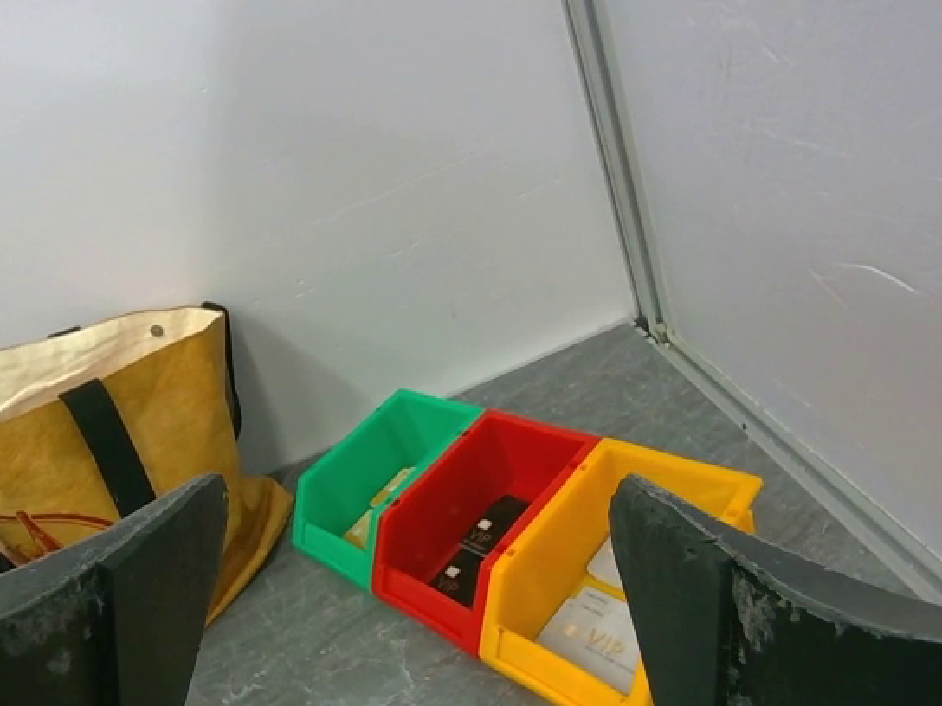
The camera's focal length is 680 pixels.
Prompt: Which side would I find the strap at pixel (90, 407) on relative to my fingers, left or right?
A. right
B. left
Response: B

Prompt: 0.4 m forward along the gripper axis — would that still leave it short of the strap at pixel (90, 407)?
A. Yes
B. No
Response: B

